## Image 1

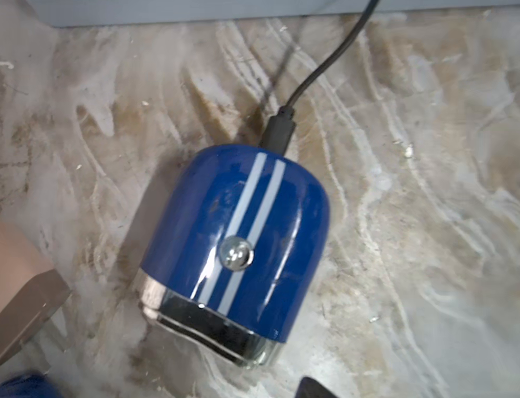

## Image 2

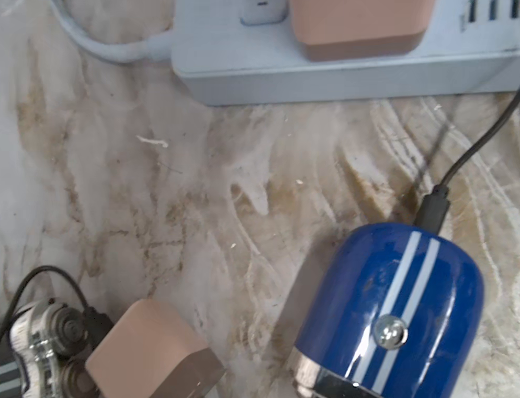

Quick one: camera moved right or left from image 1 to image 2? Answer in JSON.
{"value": "left"}
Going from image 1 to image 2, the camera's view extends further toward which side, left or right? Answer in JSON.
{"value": "left"}
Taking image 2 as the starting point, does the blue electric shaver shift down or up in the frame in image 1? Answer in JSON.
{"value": "up"}
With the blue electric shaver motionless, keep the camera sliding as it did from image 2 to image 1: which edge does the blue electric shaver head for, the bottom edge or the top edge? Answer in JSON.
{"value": "the top edge"}
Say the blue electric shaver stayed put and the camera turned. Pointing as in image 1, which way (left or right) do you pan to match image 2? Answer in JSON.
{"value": "left"}
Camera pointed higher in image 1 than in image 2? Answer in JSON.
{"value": "no"}
